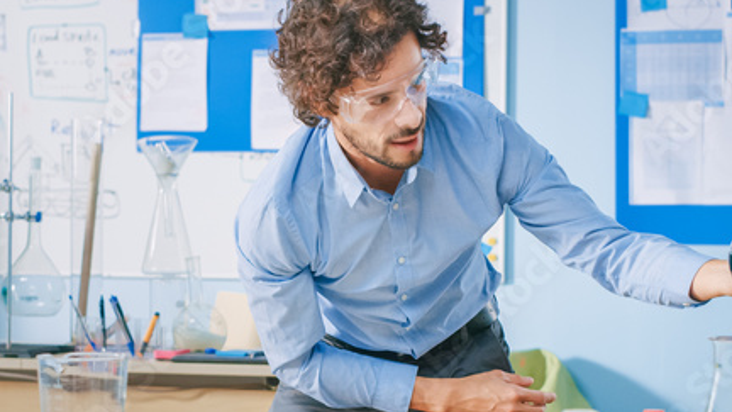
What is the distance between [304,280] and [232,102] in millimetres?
1532

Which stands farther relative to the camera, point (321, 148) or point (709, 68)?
point (709, 68)

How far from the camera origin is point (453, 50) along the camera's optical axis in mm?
3922

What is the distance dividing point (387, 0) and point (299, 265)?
0.54 metres

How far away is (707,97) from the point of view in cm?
378

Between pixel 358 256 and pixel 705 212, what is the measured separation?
1.53 m

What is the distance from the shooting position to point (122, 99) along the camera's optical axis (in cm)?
406

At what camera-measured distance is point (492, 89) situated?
3.92m

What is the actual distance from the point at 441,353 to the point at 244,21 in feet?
5.57

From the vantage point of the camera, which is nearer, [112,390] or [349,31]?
[112,390]

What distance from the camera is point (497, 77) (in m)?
3.92

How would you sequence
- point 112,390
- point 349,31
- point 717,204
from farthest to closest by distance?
point 717,204 > point 349,31 > point 112,390

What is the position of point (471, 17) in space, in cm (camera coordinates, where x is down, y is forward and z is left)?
(-54, 391, -30)

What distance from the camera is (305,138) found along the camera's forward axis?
8.77 feet

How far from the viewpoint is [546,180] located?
2.69m

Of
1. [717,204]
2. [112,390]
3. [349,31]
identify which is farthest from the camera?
[717,204]

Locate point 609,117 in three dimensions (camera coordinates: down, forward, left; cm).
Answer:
(-25, 386, -69)

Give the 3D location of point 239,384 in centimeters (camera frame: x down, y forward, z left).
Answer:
(46, 337, 32)

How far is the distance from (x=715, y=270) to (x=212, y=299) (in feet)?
6.53

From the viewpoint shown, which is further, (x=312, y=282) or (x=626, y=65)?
(x=626, y=65)

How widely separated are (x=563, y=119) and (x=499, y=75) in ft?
0.74

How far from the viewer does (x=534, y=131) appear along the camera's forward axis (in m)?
3.91

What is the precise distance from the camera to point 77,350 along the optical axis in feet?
12.1
